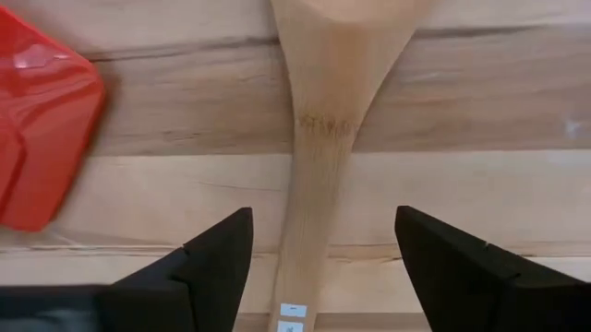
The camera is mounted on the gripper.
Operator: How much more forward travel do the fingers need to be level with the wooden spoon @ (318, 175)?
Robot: 2.0 centimetres in the pointing direction.
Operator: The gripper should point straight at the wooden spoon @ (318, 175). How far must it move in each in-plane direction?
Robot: The offset is 0.3 centimetres left and 0.8 centimetres up.
